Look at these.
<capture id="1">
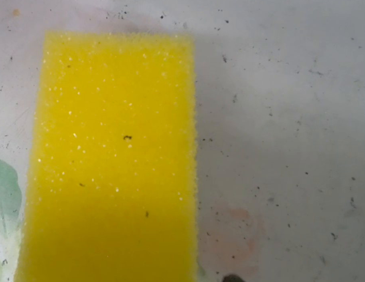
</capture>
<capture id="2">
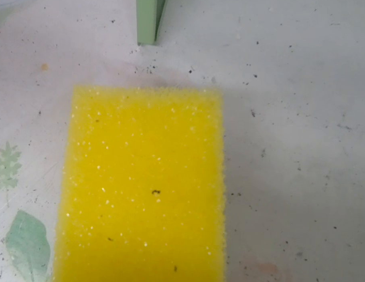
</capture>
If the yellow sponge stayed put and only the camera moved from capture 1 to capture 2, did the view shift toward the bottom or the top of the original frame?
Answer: the top
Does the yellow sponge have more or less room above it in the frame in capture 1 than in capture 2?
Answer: less
